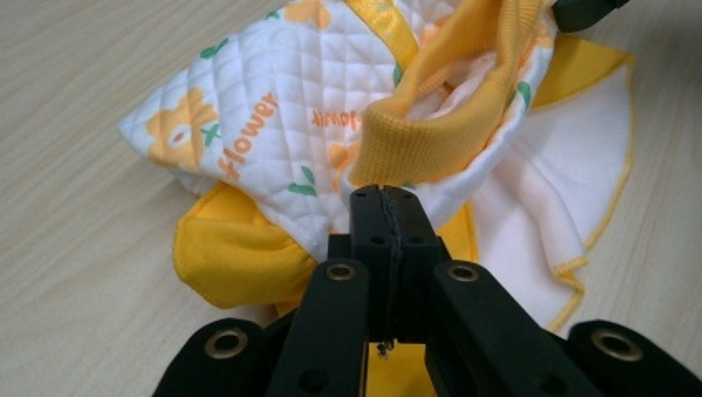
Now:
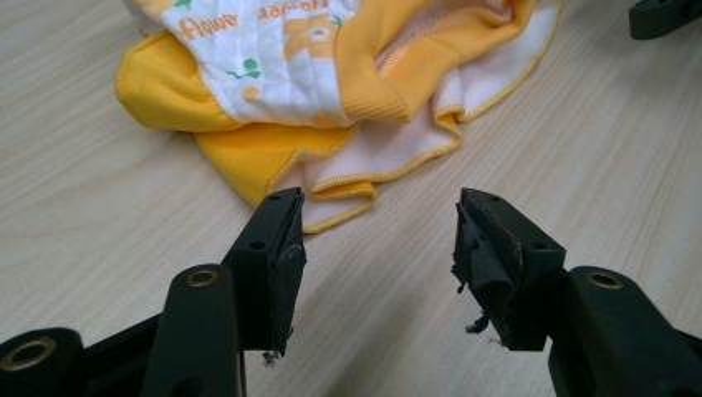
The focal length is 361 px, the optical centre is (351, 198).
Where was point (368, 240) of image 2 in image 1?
hidden
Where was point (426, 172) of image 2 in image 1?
hidden
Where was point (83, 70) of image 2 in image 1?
[70, 148]
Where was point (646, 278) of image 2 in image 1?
[631, 323]
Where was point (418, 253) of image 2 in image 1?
hidden
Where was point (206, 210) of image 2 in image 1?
hidden
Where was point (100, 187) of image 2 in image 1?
[96, 275]
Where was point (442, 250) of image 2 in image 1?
hidden
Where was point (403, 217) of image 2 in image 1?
hidden
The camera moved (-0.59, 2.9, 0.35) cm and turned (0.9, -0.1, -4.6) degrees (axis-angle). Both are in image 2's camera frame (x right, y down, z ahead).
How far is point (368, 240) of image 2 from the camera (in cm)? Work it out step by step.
Same point in image 1: hidden, so can't triangulate
Depth ~ 13.4 cm
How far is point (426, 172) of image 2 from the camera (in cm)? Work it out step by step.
Same point in image 1: hidden, so can't triangulate
Depth ~ 15.2 cm
